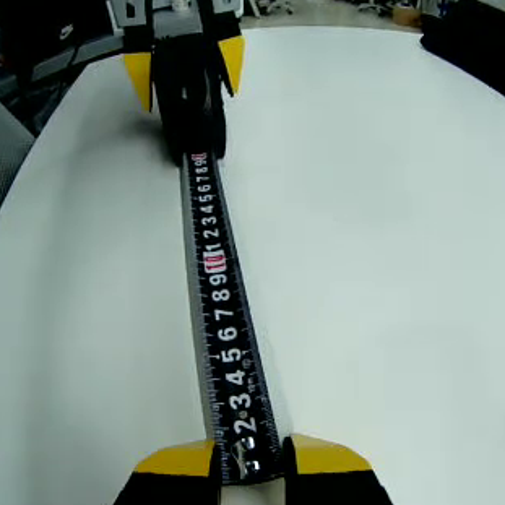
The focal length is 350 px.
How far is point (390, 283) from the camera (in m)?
0.17
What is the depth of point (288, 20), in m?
3.14
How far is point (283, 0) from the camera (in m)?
3.45
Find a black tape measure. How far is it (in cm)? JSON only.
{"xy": [241, 419], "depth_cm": 12.4}
